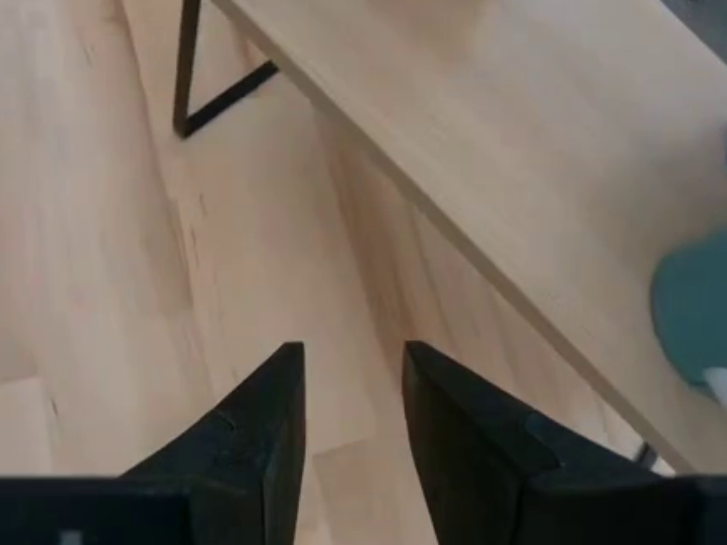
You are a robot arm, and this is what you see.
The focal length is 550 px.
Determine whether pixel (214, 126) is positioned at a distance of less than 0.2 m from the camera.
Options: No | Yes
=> No
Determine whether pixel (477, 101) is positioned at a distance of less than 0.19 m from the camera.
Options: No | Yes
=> No
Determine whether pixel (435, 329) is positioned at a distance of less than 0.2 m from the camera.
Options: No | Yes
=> No
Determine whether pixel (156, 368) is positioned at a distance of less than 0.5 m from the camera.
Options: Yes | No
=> Yes
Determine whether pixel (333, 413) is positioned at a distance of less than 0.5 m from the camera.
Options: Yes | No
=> Yes
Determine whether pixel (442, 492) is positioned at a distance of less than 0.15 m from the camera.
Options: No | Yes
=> Yes
